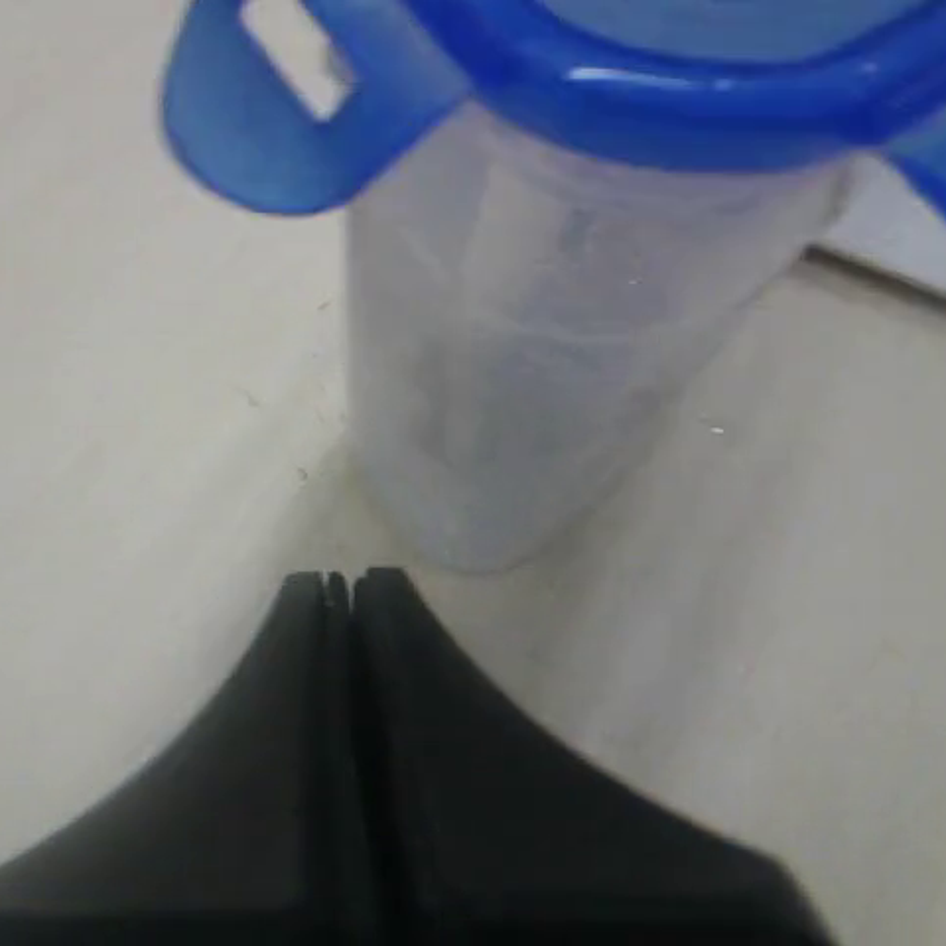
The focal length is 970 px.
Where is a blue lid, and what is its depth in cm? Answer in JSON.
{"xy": [657, 83], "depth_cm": 9.0}
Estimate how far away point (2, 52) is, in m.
0.328
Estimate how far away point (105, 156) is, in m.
0.308
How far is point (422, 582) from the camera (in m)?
0.247
